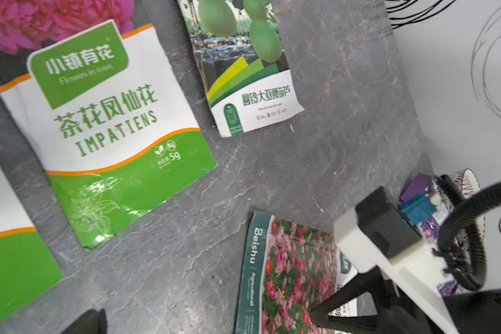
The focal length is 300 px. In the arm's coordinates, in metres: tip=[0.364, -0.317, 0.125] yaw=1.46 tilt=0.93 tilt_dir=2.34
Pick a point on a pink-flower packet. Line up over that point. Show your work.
Pink-flower packet: at (103, 96)
Where the gripper would land: (116, 268)
Error right in the image ≈ -0.017 m
Error up in the image ≈ 0.098 m
Image right, in the arm's axes = (cos(yaw), sin(yaw)) = (cos(1.46), sin(1.46)) = (0.111, 0.994)
Image up, in the arm's axes = (-sin(yaw), cos(yaw)) = (-0.994, 0.111)
Move = error right × image right + error up × image up = -0.017 × (0.111, 0.994) + 0.098 × (-0.994, 0.111) = (-0.099, -0.006) m
Target = tip + move = (0.364, -0.317) + (-0.099, -0.006) = (0.265, -0.323) m
Length of the move = √((-0.099)² + (-0.006)²) = 0.099 m
Lined up before moving (within 0.02 m)? 0.099 ≥ 0.02, so no
